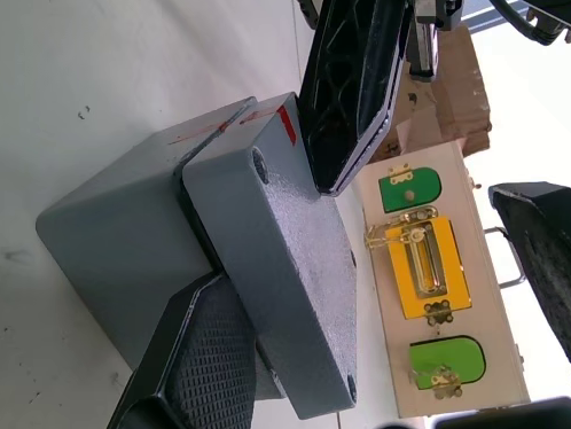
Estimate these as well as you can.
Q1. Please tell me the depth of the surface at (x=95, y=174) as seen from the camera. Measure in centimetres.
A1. I'd say 11.9 centimetres.

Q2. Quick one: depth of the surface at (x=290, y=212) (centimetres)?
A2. Roughly 9.9 centimetres from the viewpoint.

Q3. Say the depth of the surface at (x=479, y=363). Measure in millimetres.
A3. Close to 457 millimetres.

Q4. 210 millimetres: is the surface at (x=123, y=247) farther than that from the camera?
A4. no

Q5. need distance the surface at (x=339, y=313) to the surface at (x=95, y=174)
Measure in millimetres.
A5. My estimate is 73 millimetres.

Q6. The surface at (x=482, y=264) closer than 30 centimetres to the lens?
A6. no

